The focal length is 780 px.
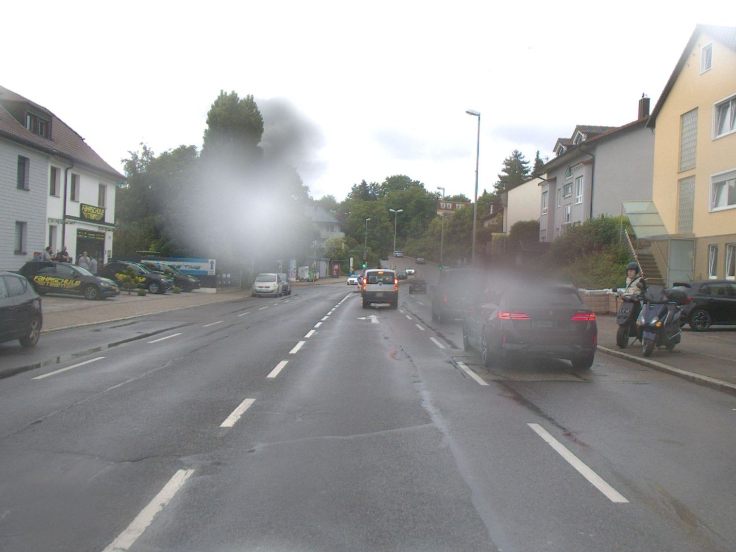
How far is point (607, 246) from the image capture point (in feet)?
126

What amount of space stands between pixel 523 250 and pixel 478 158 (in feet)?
40.0

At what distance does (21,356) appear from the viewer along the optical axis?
1392 centimetres

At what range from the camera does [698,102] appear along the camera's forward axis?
33207mm

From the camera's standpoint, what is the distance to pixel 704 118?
32.6m

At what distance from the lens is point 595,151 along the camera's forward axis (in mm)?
48542

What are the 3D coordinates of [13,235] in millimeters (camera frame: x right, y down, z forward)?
(-15862, -1735, 35473)

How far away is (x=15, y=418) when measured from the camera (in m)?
8.34

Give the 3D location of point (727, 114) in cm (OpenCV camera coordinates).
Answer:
(1466, -627, 3161)

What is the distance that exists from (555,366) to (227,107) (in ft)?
192

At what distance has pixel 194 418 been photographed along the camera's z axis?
27.5ft

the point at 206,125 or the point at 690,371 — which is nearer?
the point at 690,371

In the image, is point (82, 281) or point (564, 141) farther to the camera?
point (564, 141)

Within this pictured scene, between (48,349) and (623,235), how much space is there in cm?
2975

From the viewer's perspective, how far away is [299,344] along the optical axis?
1723cm

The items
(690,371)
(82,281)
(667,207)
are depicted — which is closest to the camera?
(690,371)

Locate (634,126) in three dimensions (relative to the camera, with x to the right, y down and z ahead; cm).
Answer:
(1649, -884, 4811)

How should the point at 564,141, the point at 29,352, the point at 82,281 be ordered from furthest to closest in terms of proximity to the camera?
the point at 564,141 > the point at 82,281 > the point at 29,352

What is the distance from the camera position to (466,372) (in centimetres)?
1268

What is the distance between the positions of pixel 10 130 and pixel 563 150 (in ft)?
123

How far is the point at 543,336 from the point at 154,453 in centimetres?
738

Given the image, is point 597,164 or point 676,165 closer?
point 676,165

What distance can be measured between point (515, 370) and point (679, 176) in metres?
25.7
